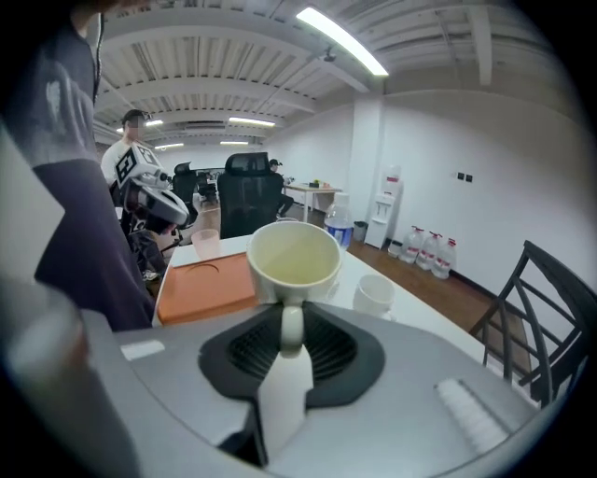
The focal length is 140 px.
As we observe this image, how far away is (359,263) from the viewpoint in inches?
17.34

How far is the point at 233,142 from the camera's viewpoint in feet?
15.234

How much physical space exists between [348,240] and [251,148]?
245.00 inches

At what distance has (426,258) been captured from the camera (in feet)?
5.039

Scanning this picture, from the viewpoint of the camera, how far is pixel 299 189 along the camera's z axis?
8.530 ft

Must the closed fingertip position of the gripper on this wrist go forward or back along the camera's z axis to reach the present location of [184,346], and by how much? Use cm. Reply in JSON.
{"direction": "back", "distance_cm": 5.9}

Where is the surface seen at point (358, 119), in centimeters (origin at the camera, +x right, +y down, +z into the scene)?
(110.5, -201.7, 195.6)

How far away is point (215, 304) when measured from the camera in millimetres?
195

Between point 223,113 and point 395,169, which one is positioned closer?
point 395,169

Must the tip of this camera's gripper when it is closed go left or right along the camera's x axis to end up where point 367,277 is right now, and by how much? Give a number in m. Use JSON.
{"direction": "right", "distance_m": 0.156}

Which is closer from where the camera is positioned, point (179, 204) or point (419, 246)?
point (179, 204)

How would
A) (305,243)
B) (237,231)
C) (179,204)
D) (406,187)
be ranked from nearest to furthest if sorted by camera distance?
(305,243), (179,204), (237,231), (406,187)

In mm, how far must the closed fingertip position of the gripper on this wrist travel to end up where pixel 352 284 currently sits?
305

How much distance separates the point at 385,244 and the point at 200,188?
213.06 inches

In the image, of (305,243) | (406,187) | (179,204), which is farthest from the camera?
(406,187)

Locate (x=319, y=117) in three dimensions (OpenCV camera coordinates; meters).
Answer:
(0.578, -2.882, 2.851)

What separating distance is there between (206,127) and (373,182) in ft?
16.474

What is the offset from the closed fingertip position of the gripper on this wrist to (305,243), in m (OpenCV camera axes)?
(0.016, -0.044, 0.033)

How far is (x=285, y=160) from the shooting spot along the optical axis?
4.231m

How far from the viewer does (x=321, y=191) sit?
266.0 centimetres

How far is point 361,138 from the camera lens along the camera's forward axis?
2.037 meters

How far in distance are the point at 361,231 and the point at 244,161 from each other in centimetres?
202.2

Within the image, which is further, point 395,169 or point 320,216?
point 320,216

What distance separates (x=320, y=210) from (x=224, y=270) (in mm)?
3576

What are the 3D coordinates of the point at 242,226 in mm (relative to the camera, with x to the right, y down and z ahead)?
(-407, -59, 1020)

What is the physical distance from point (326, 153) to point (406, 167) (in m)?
1.829

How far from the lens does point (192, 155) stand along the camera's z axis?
4035mm
